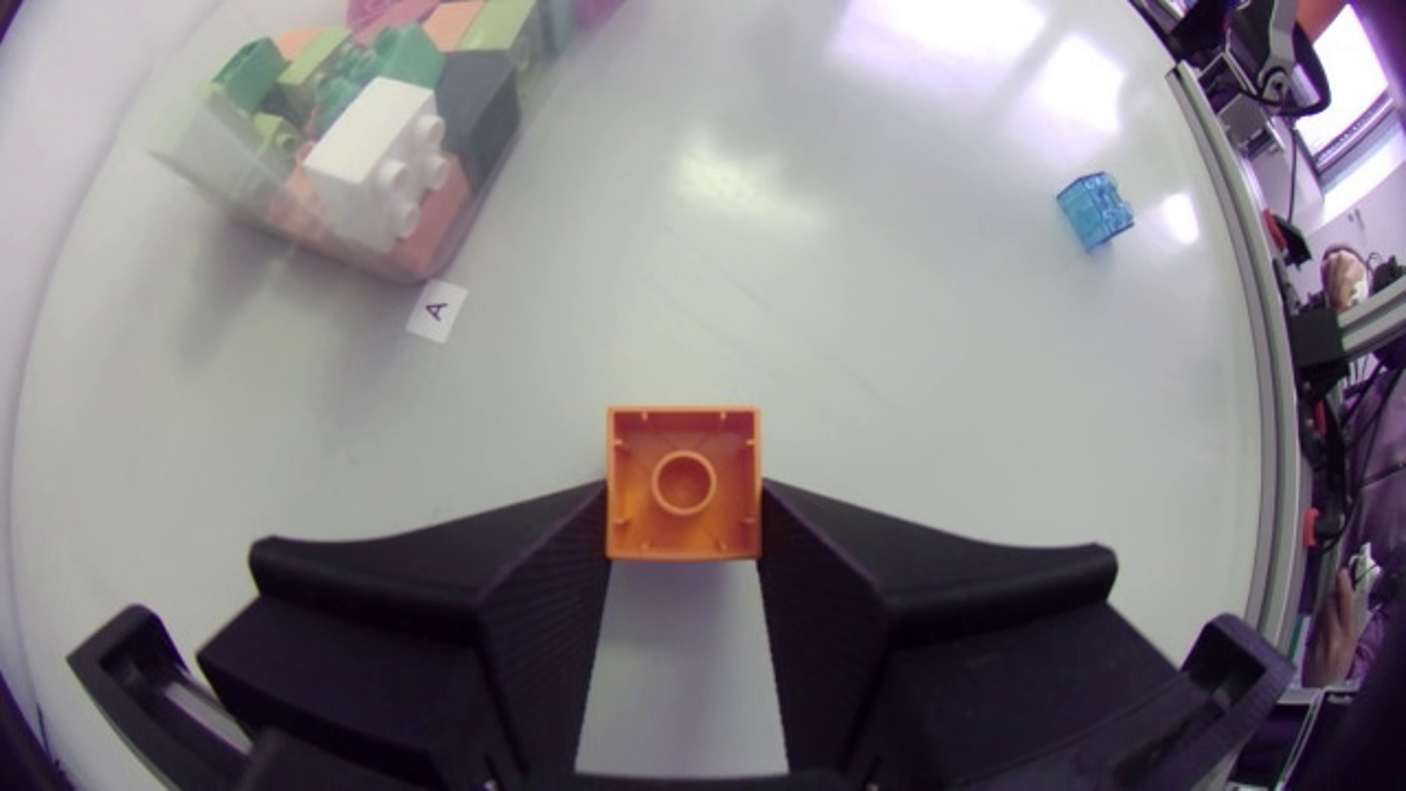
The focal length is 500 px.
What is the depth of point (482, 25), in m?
0.128
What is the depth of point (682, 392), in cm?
13.8
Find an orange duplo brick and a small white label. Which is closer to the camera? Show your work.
Orange duplo brick: pixel (684, 484), depth ≈ 10.8 cm
Small white label: pixel (436, 313), depth ≈ 13.8 cm
Comparison: 10.8 < 13.8
Closer to the camera: orange duplo brick
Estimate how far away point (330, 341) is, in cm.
13.2
